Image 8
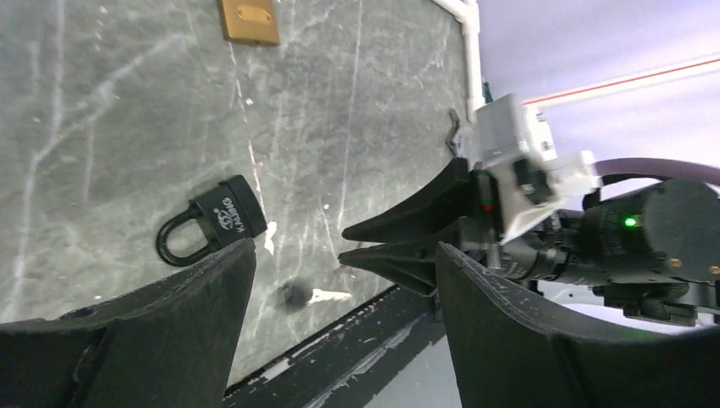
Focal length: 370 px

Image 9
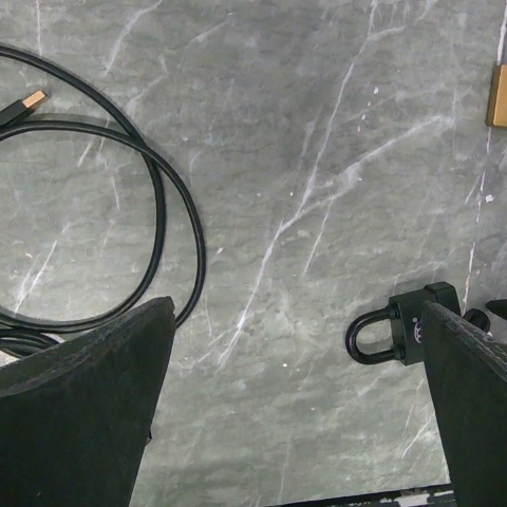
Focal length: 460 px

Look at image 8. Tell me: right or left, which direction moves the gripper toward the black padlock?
left
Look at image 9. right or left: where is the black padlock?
right
